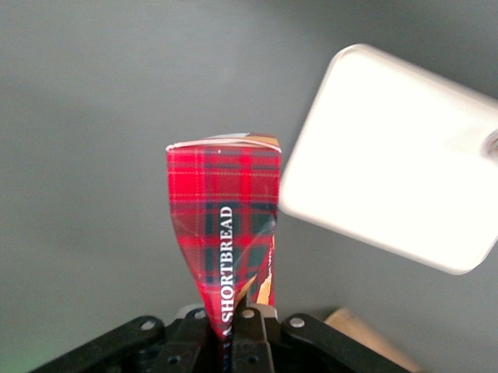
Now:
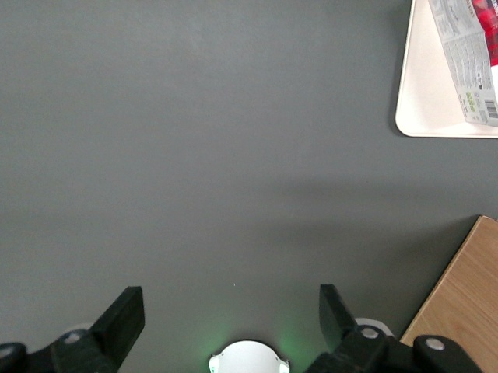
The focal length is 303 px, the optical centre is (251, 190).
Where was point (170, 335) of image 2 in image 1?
out of view
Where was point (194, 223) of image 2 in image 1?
[19, 230]
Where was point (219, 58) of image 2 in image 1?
[99, 55]
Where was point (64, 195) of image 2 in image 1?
out of view
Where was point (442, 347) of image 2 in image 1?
on the gripper
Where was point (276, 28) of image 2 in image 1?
[174, 48]
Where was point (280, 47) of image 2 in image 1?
[173, 70]
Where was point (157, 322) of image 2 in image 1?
out of view
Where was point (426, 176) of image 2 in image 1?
[290, 258]
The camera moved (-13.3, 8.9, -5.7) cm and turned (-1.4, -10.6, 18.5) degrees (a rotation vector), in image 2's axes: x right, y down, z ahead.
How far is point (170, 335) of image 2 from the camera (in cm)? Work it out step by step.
Match in image 1: out of view, so can't triangulate
Estimated depth ~ 70.2 cm
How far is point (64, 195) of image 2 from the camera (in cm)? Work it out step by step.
Match in image 1: out of view, so can't triangulate
Estimated depth ~ 61.3 cm
